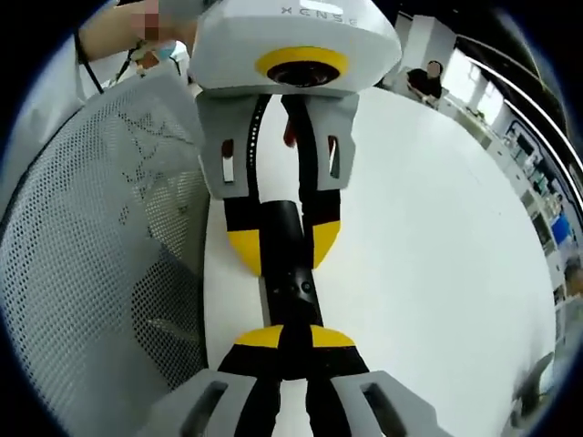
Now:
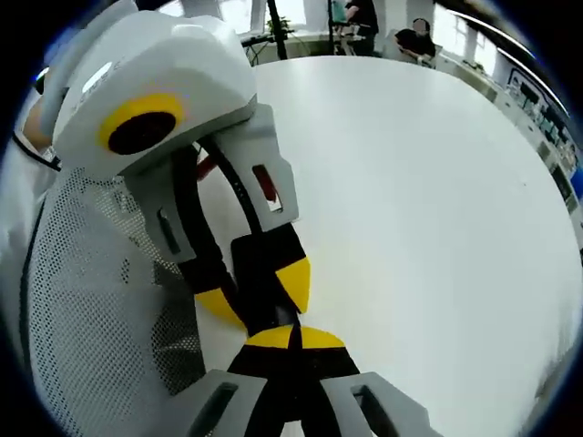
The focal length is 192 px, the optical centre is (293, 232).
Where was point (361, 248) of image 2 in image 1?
[363, 228]
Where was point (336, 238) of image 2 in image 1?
[344, 217]
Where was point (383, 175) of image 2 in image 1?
[382, 181]
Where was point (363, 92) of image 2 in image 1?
[371, 117]
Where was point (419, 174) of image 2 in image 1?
[410, 187]
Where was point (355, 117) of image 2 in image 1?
[363, 136]
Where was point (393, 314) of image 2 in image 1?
[389, 283]
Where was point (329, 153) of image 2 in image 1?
hidden
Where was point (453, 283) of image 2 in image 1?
[434, 270]
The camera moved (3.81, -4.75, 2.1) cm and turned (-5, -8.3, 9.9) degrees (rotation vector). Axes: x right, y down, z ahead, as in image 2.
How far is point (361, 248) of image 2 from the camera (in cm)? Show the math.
In image 1: (363, 228)
Lens distortion: small
With the camera's turn undone = (363, 228) rotated by (5, 8.3, -9.9) degrees = (394, 195)
Disparity in y = 195 - 248 = -53 px
Pixels from centre = 195 - 232 = -37 px
Depth = (focal length * move down - pixels from centre * move ahead) / disparity = (192 * (-4.75) - (-37) * 2.1) / (-53) = (-912 - (-77.7)) / (-53) = -834.3 / (-53) = 15.7 cm
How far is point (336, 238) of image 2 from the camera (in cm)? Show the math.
In image 1: (344, 217)
Lens distortion: small
With the camera's turn undone = (344, 217) rotated by (5, 8.3, -9.9) degrees = (371, 187)
Disparity in y = 187 - 238 = -51 px
Pixels from centre = 187 - 232 = -45 px
Depth = (focal length * move down - pixels from centre * move ahead) / disparity = (192 * (-4.75) - (-45) * 2.1) / (-51) = (-912 - (-94.5)) / (-51) = -817.5 / (-51) = 16.0 cm
